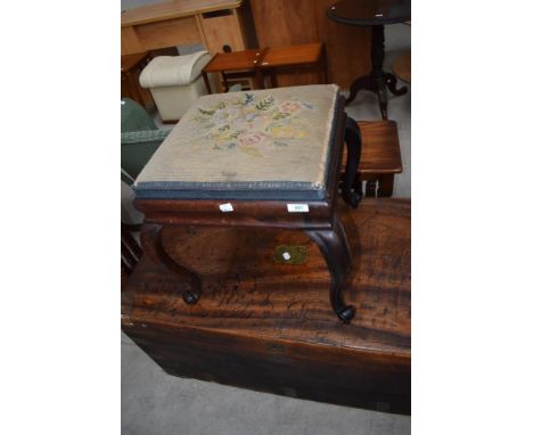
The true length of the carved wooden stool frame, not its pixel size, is 0.509 m.
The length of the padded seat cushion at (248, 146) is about 0.490 m.
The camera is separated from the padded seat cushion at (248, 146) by 1.134 m.
